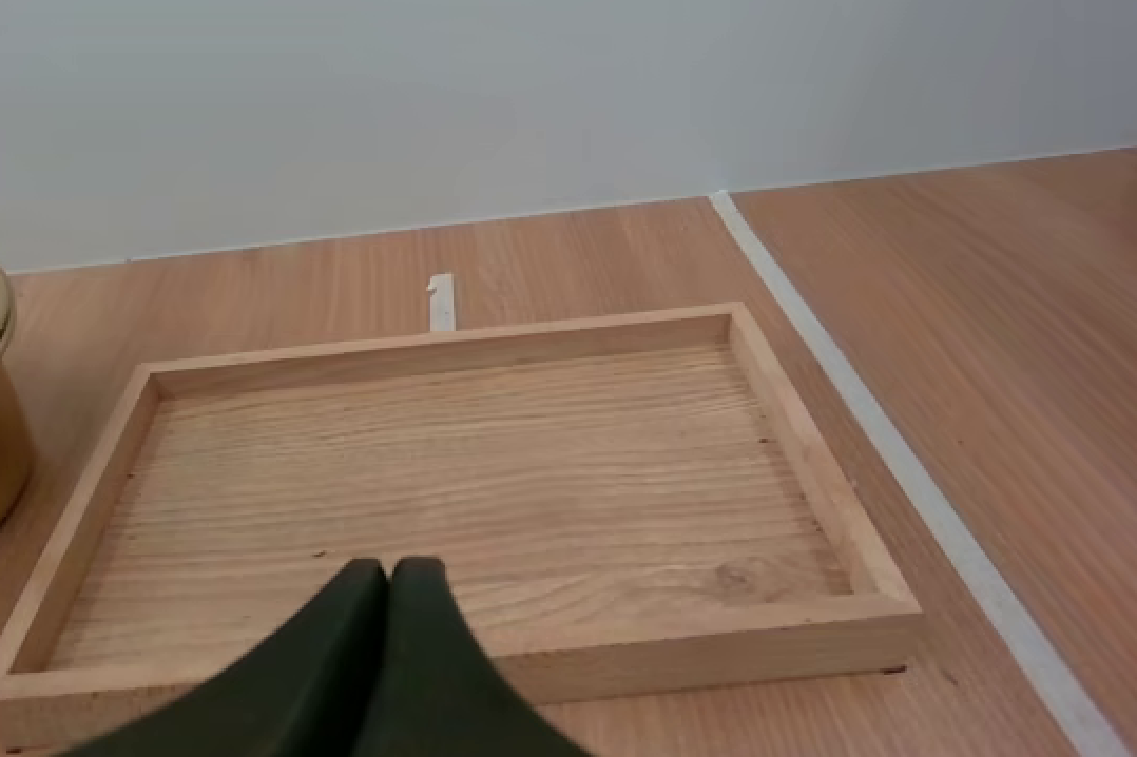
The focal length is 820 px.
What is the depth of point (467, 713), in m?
0.07
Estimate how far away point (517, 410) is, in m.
0.33
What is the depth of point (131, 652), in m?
0.25
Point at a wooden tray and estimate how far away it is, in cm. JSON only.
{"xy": [636, 502], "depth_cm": 28.0}
